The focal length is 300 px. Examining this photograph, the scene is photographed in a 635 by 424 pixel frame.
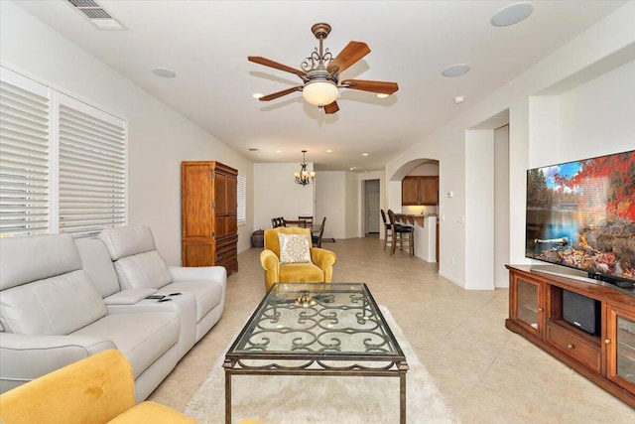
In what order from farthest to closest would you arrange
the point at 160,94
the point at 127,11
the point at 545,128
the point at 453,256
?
the point at 453,256 > the point at 160,94 > the point at 545,128 > the point at 127,11

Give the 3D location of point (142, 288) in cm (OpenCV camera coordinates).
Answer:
(-154, 67, 261)

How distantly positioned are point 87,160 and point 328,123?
3.43 meters

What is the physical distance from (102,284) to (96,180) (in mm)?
1187

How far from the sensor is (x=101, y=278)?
7.88 feet

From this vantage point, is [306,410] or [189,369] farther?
[189,369]

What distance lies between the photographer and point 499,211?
459 centimetres

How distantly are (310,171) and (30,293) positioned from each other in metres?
7.69

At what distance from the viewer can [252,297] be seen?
159 inches

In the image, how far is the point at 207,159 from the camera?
18.6 feet

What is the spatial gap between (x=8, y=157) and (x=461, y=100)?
4678 mm

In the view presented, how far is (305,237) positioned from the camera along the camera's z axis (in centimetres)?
427

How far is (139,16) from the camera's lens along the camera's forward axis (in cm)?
223

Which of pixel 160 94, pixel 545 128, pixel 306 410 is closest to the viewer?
pixel 306 410

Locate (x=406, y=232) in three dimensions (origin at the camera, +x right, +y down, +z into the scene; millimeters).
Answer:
(2424, 569, 8102)

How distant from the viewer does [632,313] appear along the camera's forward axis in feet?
6.00

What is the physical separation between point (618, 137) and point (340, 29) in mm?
2426

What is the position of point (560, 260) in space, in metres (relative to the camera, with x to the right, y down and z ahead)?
(2.09, 0.42, 2.55)

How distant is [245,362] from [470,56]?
3.38 metres

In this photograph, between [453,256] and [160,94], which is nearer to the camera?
[160,94]

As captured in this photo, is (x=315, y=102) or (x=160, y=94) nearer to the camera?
(x=315, y=102)

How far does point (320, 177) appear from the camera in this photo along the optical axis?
11.4m

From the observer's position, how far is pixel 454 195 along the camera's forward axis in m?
4.88
